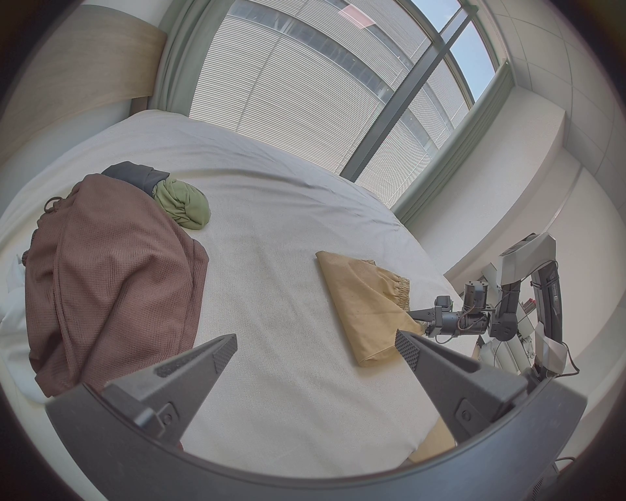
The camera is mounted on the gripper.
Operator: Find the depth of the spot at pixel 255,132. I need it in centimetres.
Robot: Around 101.8cm.
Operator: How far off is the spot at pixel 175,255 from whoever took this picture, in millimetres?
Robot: It's roughly 190mm from the lens.
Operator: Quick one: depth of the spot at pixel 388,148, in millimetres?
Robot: I'd estimate 1329mm.
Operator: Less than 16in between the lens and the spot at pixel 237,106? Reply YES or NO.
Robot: NO
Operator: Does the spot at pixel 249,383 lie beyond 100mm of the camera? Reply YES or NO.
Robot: YES
